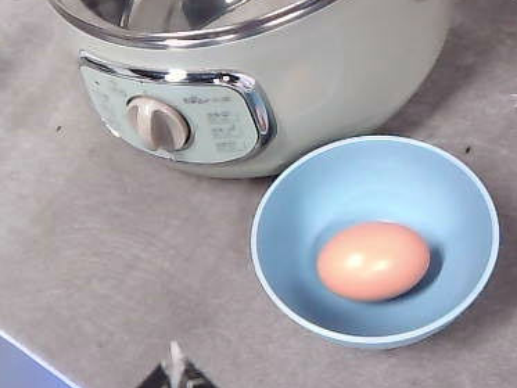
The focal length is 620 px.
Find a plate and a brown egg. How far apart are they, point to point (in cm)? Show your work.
Plate: pixel (304, 204), depth ≈ 36.7 cm
Brown egg: pixel (374, 261), depth ≈ 33.2 cm
Offset in the image plane ≈ 4.5 cm
Depth offset = 36.7 − 33.2 = 3.5 cm
Distance = √(offset in the image plane² + depth offset²) = √(4.5² + 3.5²) = 5.7 cm
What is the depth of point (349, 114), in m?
0.359
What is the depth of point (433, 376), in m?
0.333
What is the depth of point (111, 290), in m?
0.417
